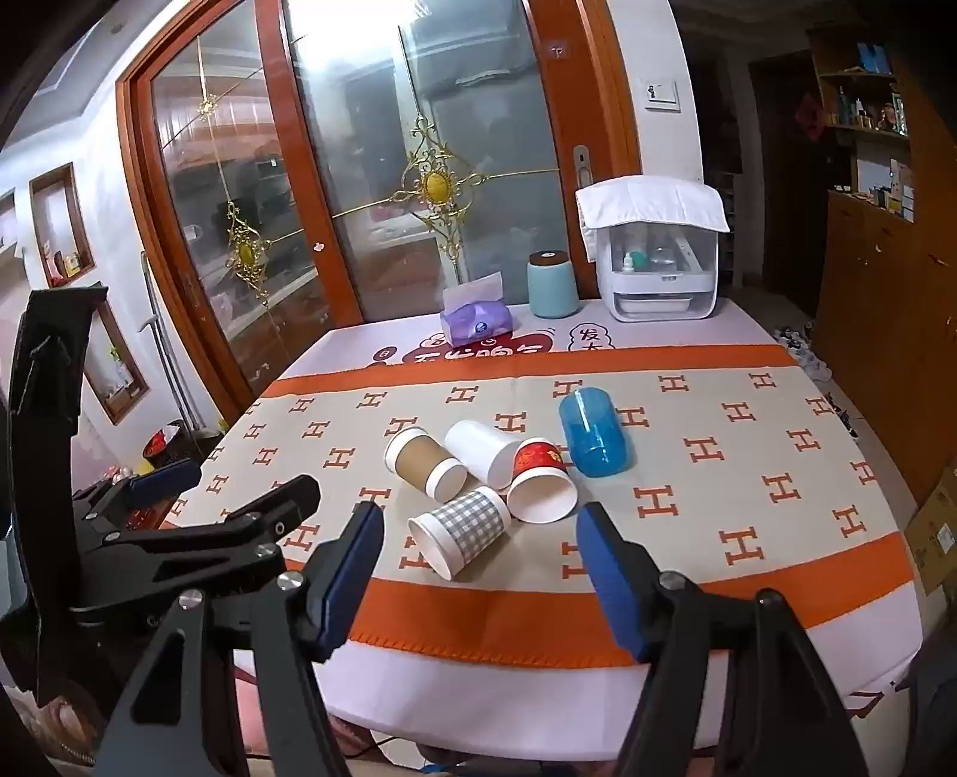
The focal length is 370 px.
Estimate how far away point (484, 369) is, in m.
0.654
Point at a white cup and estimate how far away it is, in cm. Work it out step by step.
Position in the image: (486, 452)
Edges: (472, 474), (489, 427)
Apparent span = √((489 − 472)² + (474 − 427)²) = 50 px
Physical span ≈ 5.9 cm
Depth = focal length × physical span ÷ apparent span = 370 × 5.9 ÷ 50 = 43.7 cm
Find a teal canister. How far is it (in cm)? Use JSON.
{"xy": [553, 292], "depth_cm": 74.2}
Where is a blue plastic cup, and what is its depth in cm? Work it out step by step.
Position in the image: (590, 416)
Edges: (565, 439), (619, 425)
Apparent span = √((619 − 565)² + (439 − 425)²) = 56 px
Physical span ≈ 6.5 cm
Depth = focal length × physical span ÷ apparent span = 370 × 6.5 ÷ 56 = 42.9 cm
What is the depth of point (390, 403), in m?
0.626
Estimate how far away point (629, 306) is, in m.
0.685
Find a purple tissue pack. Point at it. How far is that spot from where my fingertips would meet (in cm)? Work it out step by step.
Where the fingertips would meet: pixel (482, 511), depth ≈ 12.9 cm
Purple tissue pack: pixel (477, 314), depth ≈ 73.1 cm
Ahead = object depth − fingertip depth = 73.1 − 12.9 = 60.2 cm
Right of the fingertips ≈ -0.7 cm
Down from the fingertips ≈ -23.4 cm
Distance = √(ahead² + right² + down²) = √(60.2² + (-0.7)² + (-23.4)²) = 64.6 cm
